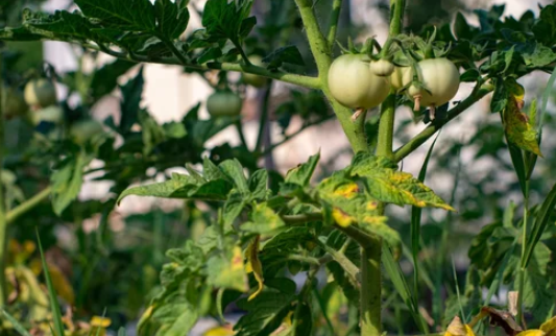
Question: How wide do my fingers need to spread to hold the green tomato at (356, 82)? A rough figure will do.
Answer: about 5 centimetres

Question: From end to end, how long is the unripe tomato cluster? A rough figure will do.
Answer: about 10 centimetres

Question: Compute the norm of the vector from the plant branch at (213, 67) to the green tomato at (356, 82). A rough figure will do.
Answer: about 20 centimetres

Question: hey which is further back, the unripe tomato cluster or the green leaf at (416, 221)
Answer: the green leaf

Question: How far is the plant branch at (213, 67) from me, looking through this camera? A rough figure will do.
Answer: about 108 centimetres

